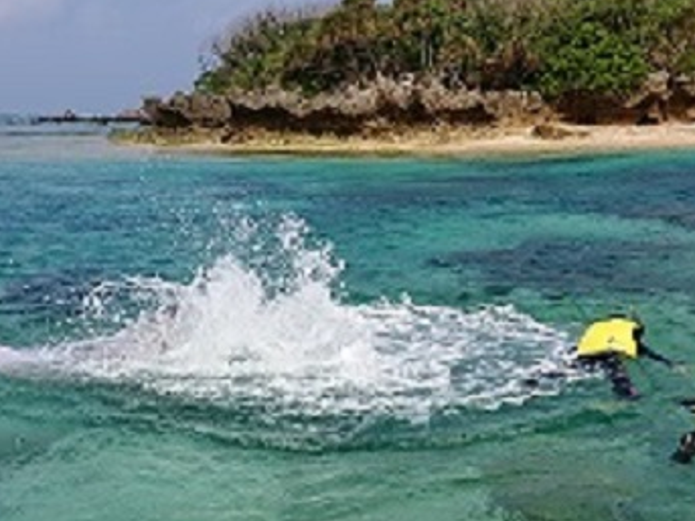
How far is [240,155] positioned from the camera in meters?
60.8

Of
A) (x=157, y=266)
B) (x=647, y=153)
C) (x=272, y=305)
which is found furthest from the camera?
(x=647, y=153)

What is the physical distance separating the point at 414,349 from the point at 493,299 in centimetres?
423

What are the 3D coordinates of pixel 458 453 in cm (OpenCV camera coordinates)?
(106, 184, 1137)

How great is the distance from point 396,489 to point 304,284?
7.76m

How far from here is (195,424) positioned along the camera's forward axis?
494 inches

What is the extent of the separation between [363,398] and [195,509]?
3536 mm

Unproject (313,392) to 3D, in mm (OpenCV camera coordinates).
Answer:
(-386, 1501, 13668)

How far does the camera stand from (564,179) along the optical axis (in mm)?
42209

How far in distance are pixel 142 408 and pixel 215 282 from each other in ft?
13.8

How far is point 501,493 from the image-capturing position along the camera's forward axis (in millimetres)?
10256

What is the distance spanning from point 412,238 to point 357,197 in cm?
1034

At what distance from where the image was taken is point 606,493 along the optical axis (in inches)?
400

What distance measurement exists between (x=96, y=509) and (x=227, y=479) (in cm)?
123

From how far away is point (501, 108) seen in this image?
2387 inches

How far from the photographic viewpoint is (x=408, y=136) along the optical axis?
60.3 meters

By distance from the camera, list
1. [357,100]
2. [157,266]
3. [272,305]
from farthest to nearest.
[357,100], [157,266], [272,305]

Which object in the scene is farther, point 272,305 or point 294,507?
point 272,305

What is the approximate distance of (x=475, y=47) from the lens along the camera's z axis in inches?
2661

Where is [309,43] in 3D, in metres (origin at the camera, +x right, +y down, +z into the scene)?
(-2.33, -13.38, 75.62)

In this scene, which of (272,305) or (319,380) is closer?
(319,380)

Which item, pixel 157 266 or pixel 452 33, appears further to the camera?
pixel 452 33

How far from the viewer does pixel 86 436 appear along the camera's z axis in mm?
12325
